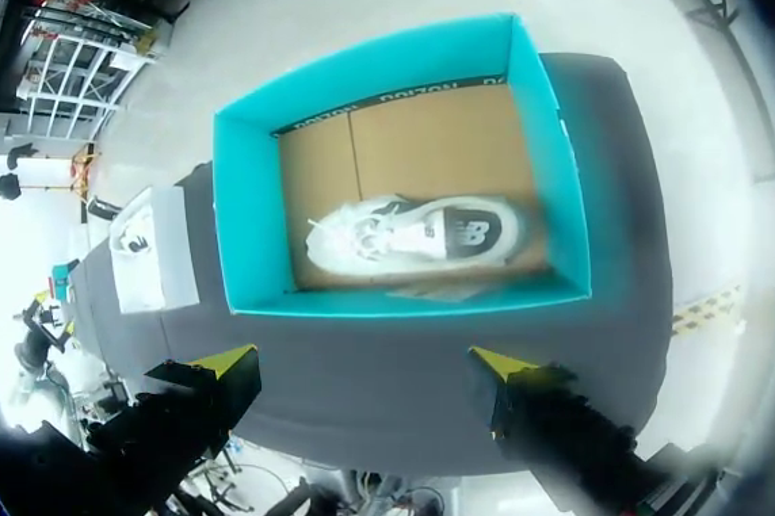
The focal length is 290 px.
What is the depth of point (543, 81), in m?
0.19
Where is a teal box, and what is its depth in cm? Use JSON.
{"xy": [491, 45], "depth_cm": 24.6}
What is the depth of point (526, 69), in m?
0.23
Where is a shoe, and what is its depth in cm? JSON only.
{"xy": [392, 234], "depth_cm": 32.1}
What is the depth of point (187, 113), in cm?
173.6
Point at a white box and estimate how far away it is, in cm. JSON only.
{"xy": [138, 275], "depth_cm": 72.5}
